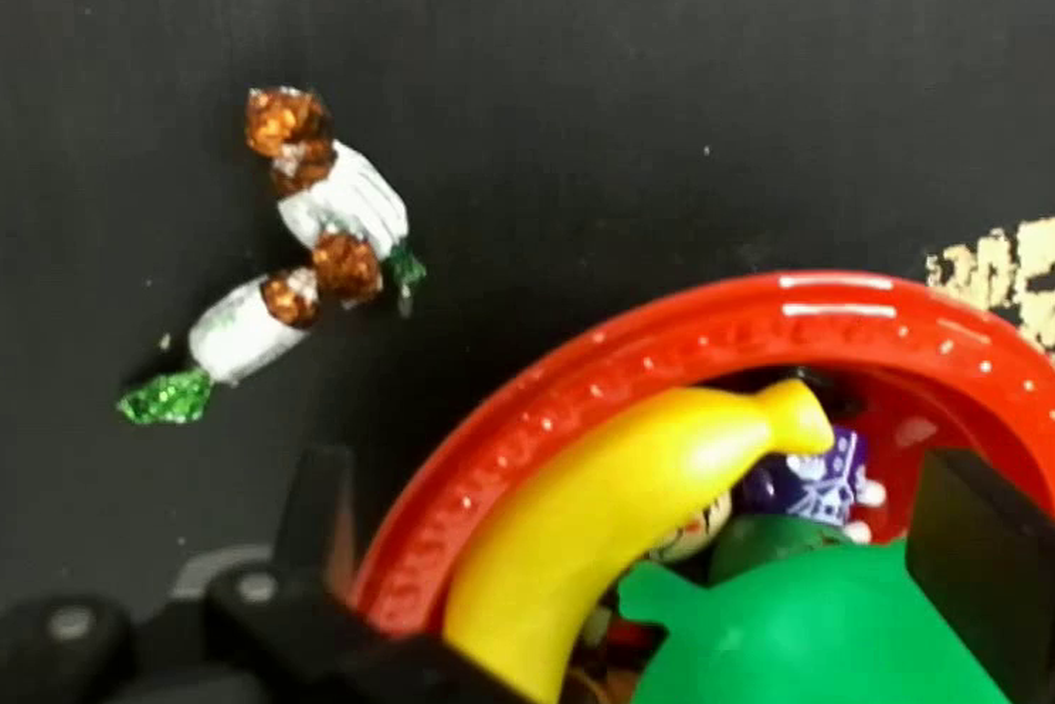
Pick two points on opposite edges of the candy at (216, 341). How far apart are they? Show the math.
Real size ≈ 1.6 cm
Endpoints: (199, 318), (244, 378)
Size in the image = sqrt((244 - 199)^2 + (378 - 318)^2) = 75 px
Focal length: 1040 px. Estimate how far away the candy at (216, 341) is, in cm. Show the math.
Distance = focal length * real size / size in the image = 1040 * 1.6 / 75 = 22.2 cm
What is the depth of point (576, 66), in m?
0.22
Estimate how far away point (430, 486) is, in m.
0.20
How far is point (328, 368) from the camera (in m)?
0.24
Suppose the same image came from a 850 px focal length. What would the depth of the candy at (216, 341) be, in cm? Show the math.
Distance = focal length * real size / size in the image = 850 * 1.6 / 75 = 18.1 cm
